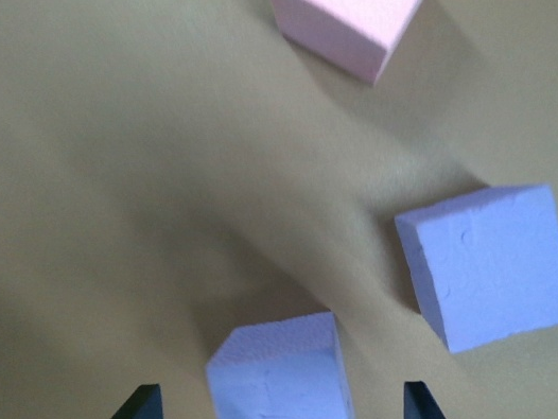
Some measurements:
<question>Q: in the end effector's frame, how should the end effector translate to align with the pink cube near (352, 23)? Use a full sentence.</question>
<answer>The offset is 28 millimeters to the right and 145 millimeters up.</answer>
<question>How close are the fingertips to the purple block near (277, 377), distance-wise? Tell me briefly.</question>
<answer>Looks like 19 millimeters.</answer>
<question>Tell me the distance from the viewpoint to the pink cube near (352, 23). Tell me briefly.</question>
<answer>About 164 millimeters.</answer>
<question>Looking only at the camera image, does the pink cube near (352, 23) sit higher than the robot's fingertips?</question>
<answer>Yes.</answer>
